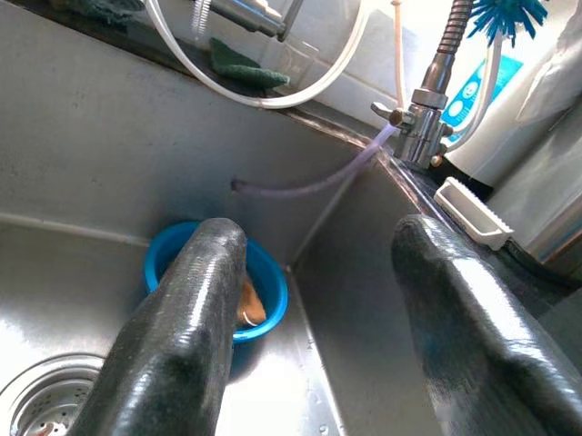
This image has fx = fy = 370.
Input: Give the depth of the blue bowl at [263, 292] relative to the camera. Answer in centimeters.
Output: Around 45 cm.
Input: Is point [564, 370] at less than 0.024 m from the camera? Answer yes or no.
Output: No.
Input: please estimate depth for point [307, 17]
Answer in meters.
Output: Around 0.37 m.
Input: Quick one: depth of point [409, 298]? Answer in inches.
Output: Around 4 in.
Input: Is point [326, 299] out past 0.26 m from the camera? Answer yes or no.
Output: Yes.
